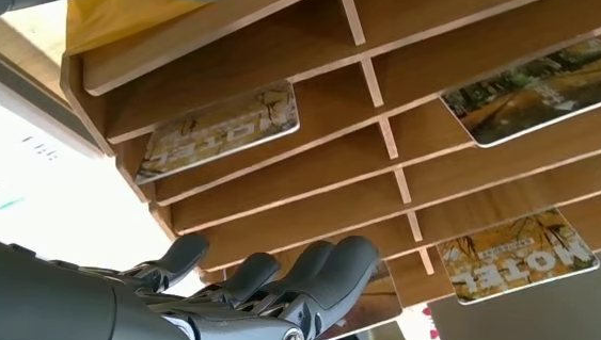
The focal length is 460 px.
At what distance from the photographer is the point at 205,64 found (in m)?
0.171

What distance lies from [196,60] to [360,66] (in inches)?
2.45

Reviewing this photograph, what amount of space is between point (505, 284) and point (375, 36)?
11.0 cm

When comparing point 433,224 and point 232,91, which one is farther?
point 433,224

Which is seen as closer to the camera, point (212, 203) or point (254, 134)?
point (254, 134)

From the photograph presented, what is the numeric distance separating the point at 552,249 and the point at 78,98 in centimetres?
19.0

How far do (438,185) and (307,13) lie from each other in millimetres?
89

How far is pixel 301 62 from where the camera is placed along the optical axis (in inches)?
6.33

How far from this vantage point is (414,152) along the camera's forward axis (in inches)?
7.25

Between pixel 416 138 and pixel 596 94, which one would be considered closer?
pixel 596 94

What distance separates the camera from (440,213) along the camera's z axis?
0.708 ft

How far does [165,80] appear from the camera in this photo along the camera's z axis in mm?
172

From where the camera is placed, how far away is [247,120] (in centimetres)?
14.6

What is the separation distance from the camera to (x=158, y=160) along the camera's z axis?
0.469ft

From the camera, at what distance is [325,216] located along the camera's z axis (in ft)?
0.669

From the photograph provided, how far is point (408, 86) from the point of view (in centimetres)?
17.1

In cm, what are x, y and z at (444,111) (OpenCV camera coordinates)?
(5.6, -2.3, 18.7)

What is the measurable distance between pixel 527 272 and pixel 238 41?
0.473ft

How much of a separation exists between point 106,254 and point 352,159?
306mm

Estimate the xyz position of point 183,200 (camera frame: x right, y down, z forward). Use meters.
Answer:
(-0.051, 0.013, 0.197)

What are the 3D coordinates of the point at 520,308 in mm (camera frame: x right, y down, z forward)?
(140, 89, 304)
